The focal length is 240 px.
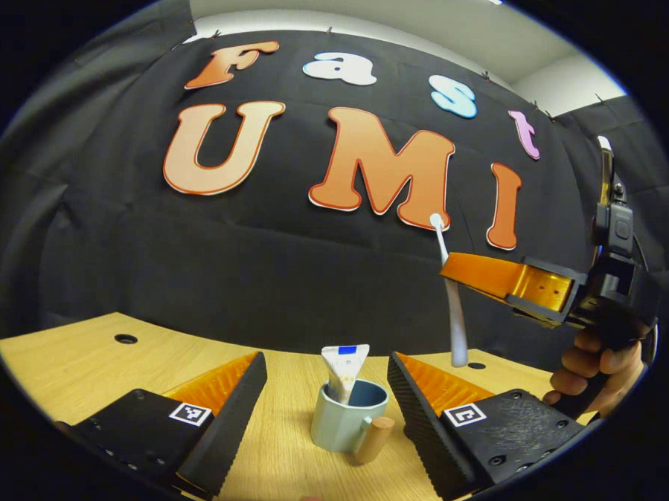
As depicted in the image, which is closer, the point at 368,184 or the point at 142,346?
the point at 142,346

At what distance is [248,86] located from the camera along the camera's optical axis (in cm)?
51.0

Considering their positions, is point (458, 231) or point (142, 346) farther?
point (458, 231)

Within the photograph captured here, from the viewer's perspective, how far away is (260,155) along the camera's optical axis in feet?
1.694

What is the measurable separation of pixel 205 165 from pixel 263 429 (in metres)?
0.628

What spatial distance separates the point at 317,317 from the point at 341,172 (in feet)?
1.300

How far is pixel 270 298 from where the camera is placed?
528 mm

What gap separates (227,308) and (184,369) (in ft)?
0.722

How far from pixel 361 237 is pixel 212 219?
1.172ft

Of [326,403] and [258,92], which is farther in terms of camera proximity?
[258,92]

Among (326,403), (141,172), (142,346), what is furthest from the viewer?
(141,172)

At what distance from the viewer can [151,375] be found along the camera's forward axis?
24.9 centimetres

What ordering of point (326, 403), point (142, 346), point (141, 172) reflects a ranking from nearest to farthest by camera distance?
point (326, 403) < point (142, 346) < point (141, 172)

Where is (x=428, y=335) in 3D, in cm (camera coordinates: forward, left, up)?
(59.2, -26.6, -26.9)

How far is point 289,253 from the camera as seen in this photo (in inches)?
20.95

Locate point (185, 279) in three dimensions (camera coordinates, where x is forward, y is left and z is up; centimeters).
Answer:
(49.7, 36.3, -8.1)

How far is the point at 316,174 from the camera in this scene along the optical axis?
535 mm

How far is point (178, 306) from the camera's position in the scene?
1.616 feet

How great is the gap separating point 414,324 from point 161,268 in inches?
26.92

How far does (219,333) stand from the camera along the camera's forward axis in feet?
1.666

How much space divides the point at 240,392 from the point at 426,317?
1.951 feet

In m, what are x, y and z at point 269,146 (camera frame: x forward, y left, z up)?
(0.519, 0.158, 0.291)

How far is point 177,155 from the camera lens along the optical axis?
48.6 cm
